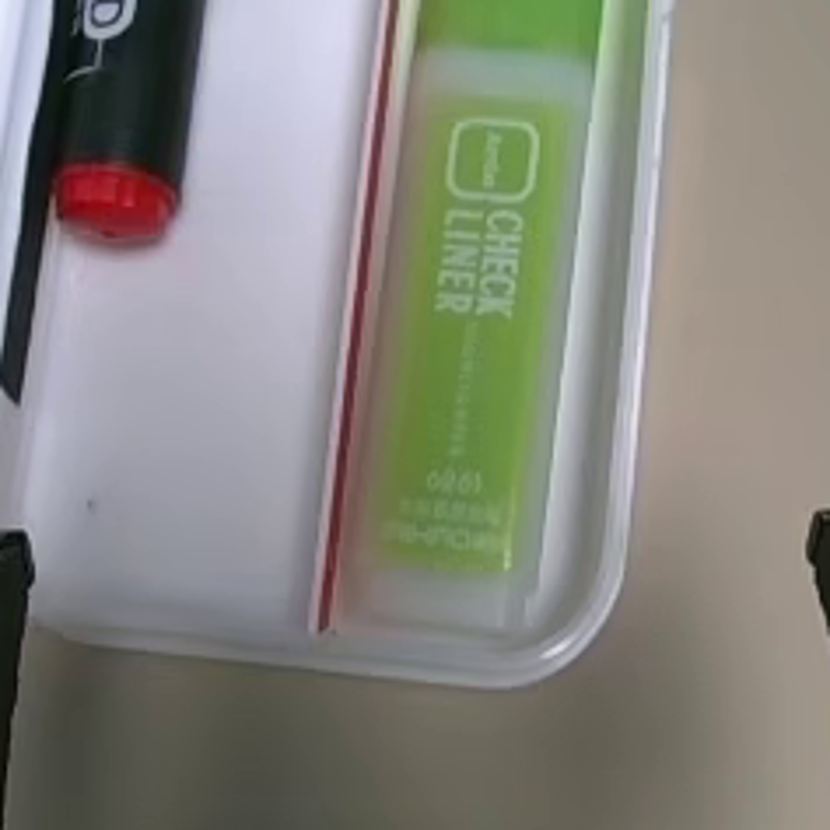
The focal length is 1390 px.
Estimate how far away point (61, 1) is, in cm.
19.1
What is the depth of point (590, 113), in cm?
18.7
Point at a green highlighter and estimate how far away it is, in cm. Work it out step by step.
Position in the image: (467, 365)
Endpoints: (392, 219), (577, 241)
Size in pixels = √((577 − 392)² + (241 − 219)²) = 186 px
Physical size ≈ 2.4 cm
Depth = focal length × physical size ÷ size in pixels = 1390 × 2.4 ÷ 186 = 17.9 cm
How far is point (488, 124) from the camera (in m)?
0.183
